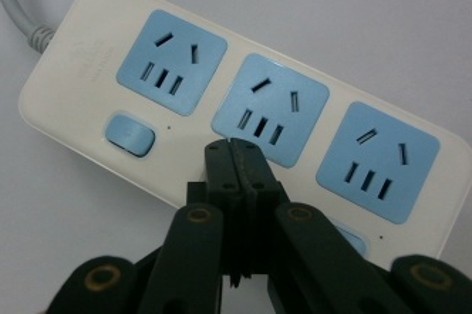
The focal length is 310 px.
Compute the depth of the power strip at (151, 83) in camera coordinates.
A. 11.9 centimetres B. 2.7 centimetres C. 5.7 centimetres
A
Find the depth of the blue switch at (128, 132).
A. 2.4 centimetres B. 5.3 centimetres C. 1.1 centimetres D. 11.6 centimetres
D
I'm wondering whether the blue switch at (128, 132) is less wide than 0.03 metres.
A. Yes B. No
A
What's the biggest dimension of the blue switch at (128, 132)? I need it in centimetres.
1.9 centimetres
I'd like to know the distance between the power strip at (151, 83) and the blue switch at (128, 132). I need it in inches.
0.8 inches
